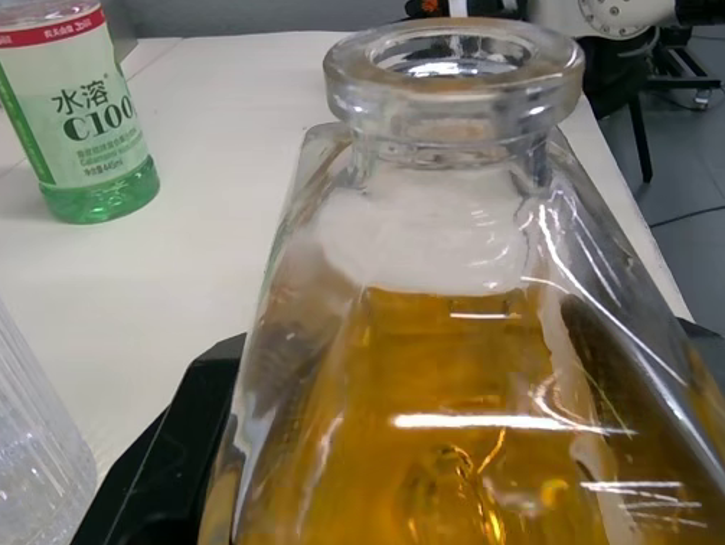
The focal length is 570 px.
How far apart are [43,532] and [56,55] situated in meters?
0.215

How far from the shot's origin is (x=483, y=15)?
40.8 centimetres

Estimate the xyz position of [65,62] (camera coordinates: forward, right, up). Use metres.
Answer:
(0.276, -0.142, 0.100)

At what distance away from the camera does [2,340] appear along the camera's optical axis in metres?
0.146

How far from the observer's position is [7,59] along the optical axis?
10.52 inches

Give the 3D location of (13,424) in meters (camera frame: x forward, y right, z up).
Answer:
(0.148, -0.090, -0.039)

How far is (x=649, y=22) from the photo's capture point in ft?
1.158

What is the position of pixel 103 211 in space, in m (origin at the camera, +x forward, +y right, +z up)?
(0.316, -0.142, 0.034)

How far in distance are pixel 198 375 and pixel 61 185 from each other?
0.896ft

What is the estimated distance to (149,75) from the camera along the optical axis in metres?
0.523

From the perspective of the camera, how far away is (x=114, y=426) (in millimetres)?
206

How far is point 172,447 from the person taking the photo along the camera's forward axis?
0.065 m

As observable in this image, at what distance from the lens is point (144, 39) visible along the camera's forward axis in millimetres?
622

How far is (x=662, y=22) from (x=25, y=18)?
359 millimetres

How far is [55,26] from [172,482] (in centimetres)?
27.6

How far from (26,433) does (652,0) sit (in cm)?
39.2

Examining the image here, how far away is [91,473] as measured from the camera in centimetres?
18.6
